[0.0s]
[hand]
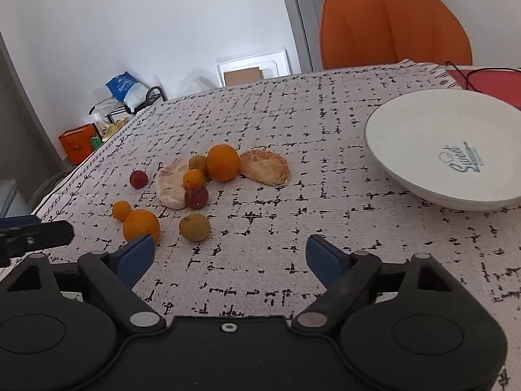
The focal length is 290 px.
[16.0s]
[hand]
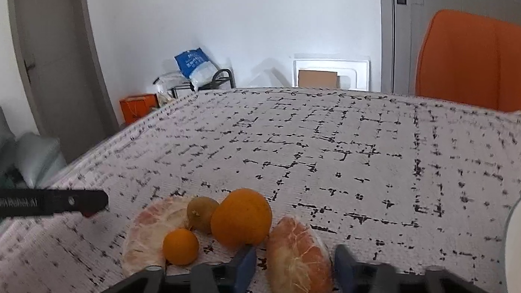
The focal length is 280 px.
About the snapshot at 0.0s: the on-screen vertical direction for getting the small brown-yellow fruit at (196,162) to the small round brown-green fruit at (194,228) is down
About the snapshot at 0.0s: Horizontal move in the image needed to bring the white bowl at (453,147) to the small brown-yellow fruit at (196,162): left.
